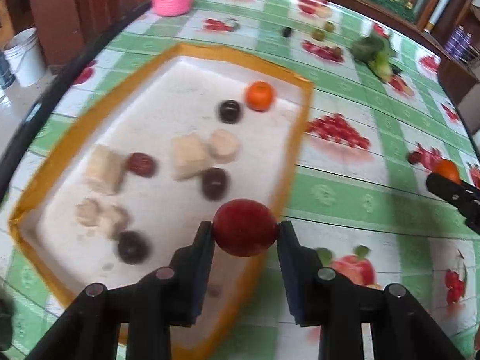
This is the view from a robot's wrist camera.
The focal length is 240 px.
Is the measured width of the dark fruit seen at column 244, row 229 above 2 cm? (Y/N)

Y

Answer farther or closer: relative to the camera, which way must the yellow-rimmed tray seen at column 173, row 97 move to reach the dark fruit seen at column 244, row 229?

Closer

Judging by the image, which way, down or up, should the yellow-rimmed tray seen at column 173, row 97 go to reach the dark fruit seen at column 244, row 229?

Down

